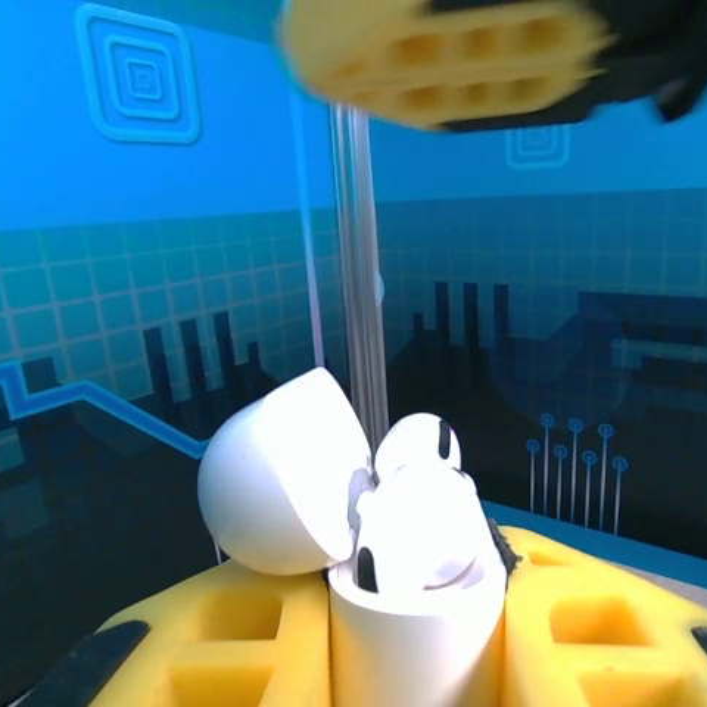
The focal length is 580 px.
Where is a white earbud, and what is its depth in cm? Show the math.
Pixel: (424, 522)
Edges: (420, 463), (420, 591)
Apparent size = 591 − 463 = 128 px
Physical size ≈ 1.5 cm
Distance from the camera = focal length × physical size ÷ apparent size = 580 × 1.5 ÷ 128 = 6.8 cm
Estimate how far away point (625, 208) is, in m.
0.608
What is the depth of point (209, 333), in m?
0.640
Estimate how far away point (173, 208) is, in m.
0.589
